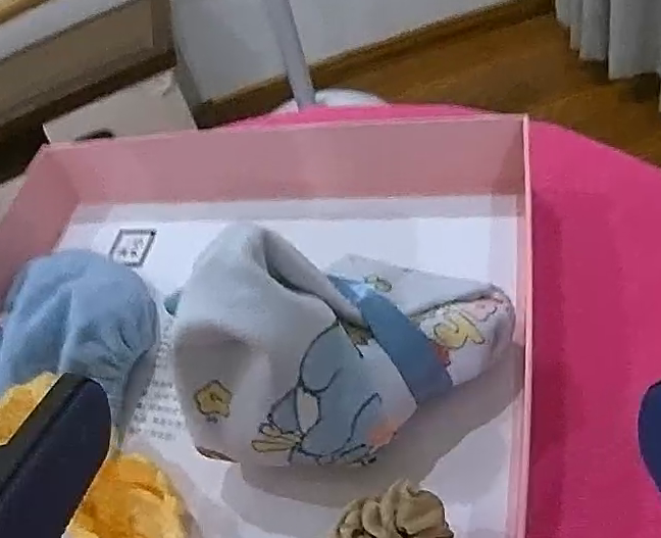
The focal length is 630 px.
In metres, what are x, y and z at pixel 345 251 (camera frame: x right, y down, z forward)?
(0.007, -0.009, 0.319)

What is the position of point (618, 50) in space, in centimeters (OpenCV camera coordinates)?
(70.4, -52.4, 135.8)

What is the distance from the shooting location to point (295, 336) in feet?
0.686

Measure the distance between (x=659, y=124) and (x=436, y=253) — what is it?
1.343 metres

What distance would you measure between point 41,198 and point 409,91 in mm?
1419

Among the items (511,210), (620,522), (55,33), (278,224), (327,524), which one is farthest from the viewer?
(55,33)

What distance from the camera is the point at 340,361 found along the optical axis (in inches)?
8.64

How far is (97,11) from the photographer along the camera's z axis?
140.8 cm

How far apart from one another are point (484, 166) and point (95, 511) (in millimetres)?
245

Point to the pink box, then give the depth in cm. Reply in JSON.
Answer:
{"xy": [276, 148], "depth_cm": 33.4}

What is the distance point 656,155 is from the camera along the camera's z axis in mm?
1303

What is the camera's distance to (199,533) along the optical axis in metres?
0.243

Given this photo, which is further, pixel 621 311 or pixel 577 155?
pixel 577 155

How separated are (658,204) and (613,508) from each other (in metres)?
0.160

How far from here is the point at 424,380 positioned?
23.4 cm

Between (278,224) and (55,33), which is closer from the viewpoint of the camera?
(278,224)

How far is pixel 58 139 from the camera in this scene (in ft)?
4.100

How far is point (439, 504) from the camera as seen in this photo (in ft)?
0.641
